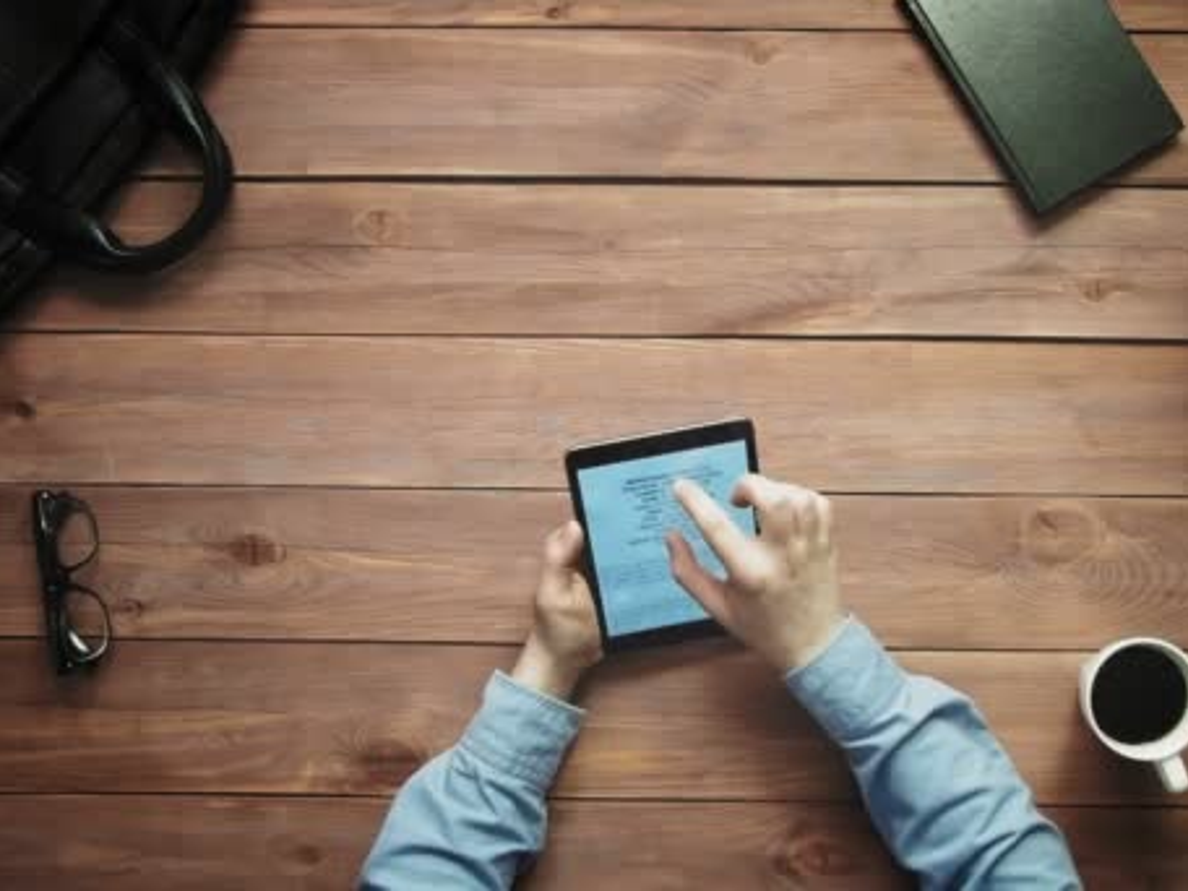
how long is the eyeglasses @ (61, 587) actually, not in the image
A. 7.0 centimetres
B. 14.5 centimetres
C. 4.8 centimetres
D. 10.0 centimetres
B
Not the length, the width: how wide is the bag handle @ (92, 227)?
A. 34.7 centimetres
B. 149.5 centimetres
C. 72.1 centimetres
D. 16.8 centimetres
D
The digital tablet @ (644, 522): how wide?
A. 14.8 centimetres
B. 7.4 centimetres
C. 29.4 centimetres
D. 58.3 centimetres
A
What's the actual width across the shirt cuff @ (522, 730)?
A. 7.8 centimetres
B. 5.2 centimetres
A
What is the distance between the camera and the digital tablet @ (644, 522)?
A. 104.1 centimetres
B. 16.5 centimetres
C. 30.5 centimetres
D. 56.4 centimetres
A
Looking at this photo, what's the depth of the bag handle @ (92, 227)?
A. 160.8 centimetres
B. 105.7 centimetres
B
